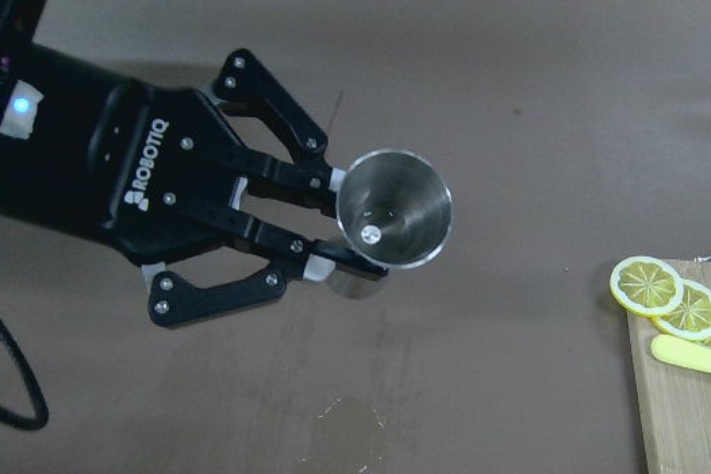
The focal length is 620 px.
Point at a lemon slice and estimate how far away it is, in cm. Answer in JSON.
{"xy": [646, 284], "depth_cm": 51.5}
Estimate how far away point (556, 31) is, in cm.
68.6
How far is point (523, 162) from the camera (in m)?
0.596
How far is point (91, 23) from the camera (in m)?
0.644
